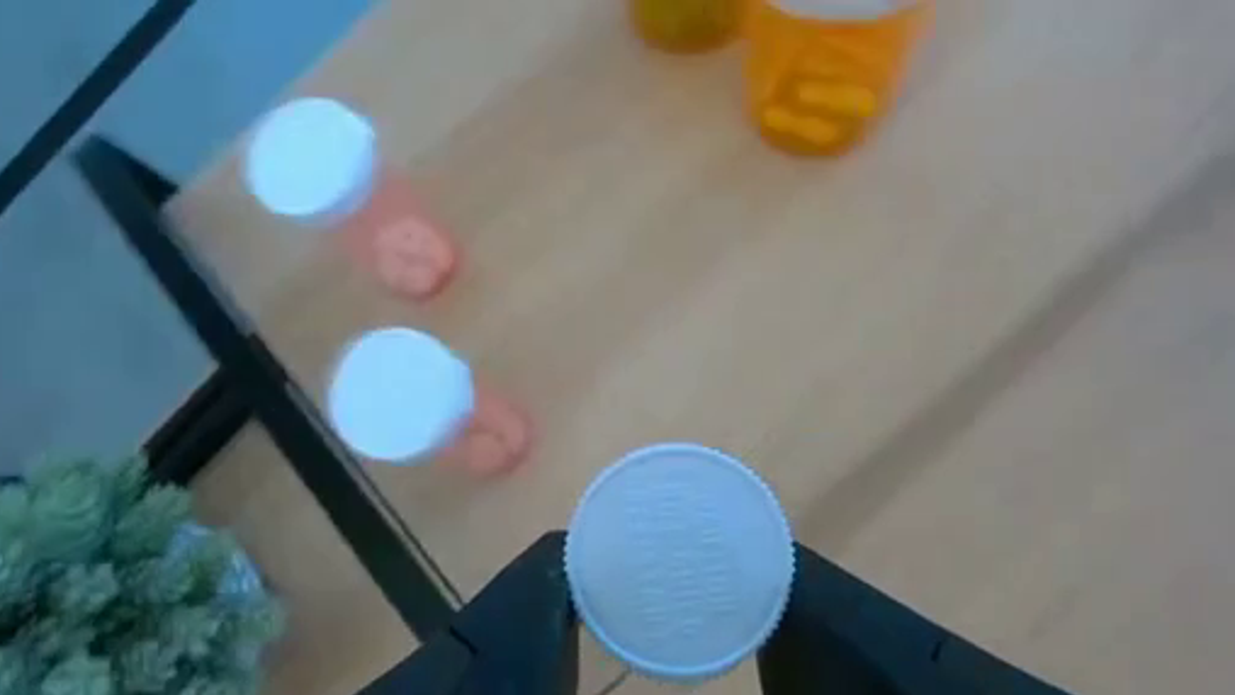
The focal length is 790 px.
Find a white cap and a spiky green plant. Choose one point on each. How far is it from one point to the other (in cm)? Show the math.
White cap: at (677, 560), depth ~ 8.9 cm
Spiky green plant: at (52, 596), depth ~ 26.4 cm
Gap in the image plane ~ 19.6 cm
Depth gap = 26.4 - 8.9 = 17.5 cm
Total distance = sqrt(gap in the image plane**2 + depth gap**2) = sqrt(19.6**2 + 17.5**2) = 26.3 cm
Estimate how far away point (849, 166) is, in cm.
20.6
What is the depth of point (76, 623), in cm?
26.6
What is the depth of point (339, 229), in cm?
21.7
